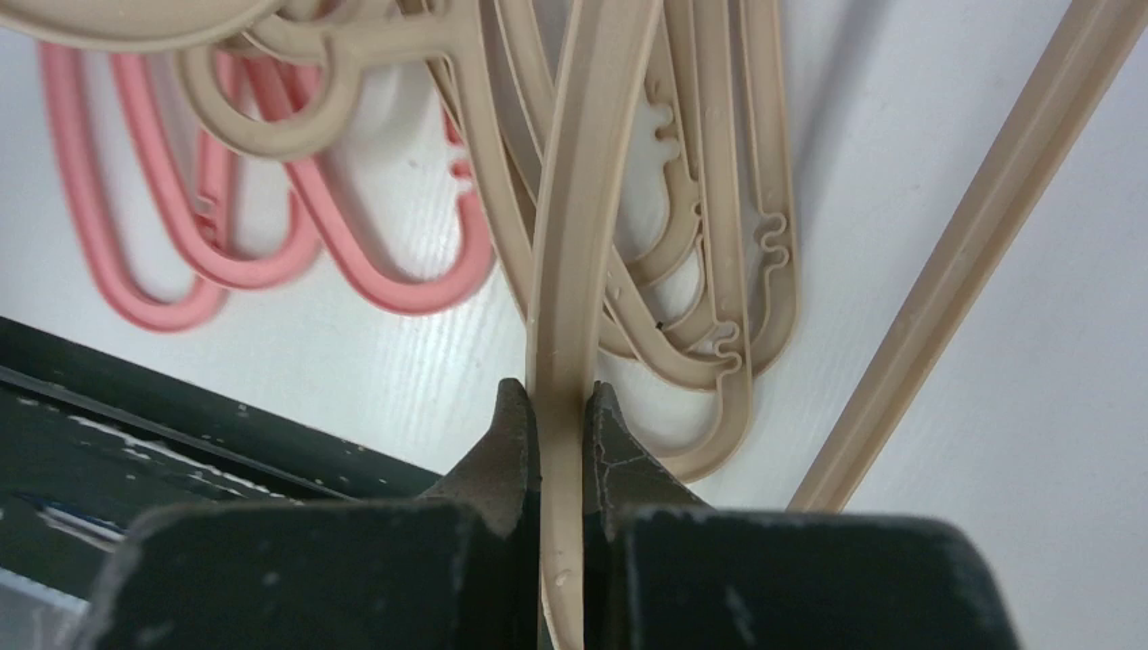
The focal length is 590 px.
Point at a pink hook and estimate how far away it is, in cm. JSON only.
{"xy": [161, 317], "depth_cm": 31.4}
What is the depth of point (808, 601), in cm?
3.1
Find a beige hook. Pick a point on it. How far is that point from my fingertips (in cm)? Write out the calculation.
Where the fingertips would meet: pixel (564, 393), depth ≈ 15.0 cm
Beige hook: pixel (1066, 94), depth ≈ 23.1 cm
Forward = object depth − fingertip depth = 23.1 − 15.0 = 8.1 cm
Right of the fingertips ≈ 19.9 cm
Down from the fingertips ≈ -11.0 cm
Straight-line distance = √(forward² + right² + down²) = √(8.1² + 19.9² + (-11.0)²) = 24.1 cm
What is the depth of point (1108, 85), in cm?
23.2
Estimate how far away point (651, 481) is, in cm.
8.5
